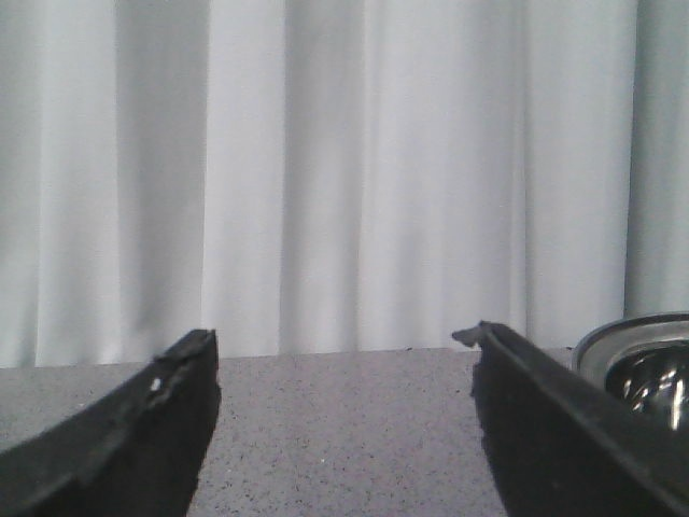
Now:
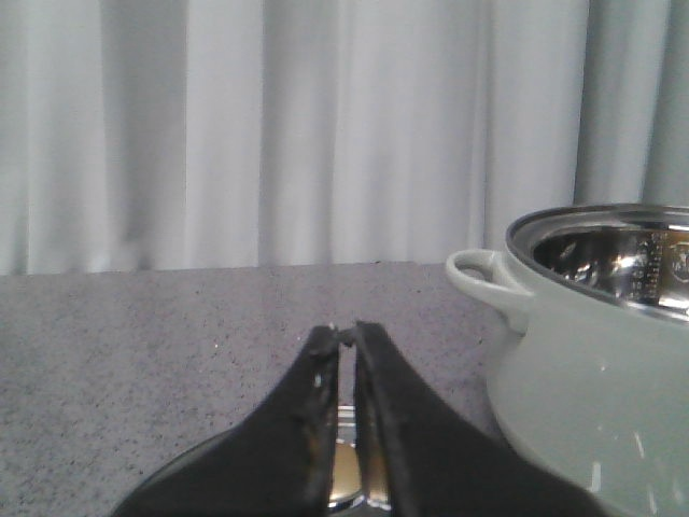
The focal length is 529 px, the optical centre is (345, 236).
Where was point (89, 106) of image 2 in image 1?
[103, 190]
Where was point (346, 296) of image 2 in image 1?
[375, 398]
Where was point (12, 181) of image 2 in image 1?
[22, 267]
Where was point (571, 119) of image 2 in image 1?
[621, 194]
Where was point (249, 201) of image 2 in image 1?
[269, 286]
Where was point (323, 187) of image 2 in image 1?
[349, 269]
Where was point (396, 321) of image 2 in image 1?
[434, 435]
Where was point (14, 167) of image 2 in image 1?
[25, 253]
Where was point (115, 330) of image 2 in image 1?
hidden
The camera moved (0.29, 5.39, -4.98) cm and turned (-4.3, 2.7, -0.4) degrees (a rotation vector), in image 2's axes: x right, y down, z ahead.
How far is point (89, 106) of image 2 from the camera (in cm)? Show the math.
Same point in image 1: (103, 190)
Lens distortion: small
With the camera's turn undone = (103, 190) rotated by (4.3, -2.7, 0.4) degrees = (70, 146)
Shift in y = 146 - 106 = 40 px
Pixels from centre = 146 - 236 = -90 px
Depth = (focal length * move down - pixels from centre * move ahead) / shift = (529 * 5.39 - (-90) * (-4.98)) / 40 = (2851.31 - 448.2) / 40 = 2403.11 / 40 = 60.1 cm
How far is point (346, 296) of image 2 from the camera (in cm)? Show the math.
Same point in image 1: (375, 398)
Lens distortion: small
With the camera's turn undone = (375, 398) rotated by (4.3, -2.7, 0.4) degrees = (349, 355)
Shift in y = 355 - 296 = 59 px
Pixels from centre = 355 - 236 = 119 px
Depth = (focal length * move down - pixels from centre * move ahead) / shift = (529 * 5.39 - 119 * (-4.98)) / 59 = (2851.31 - (-592.62)) / 59 = 3443.93 / 59 = 58.4 cm
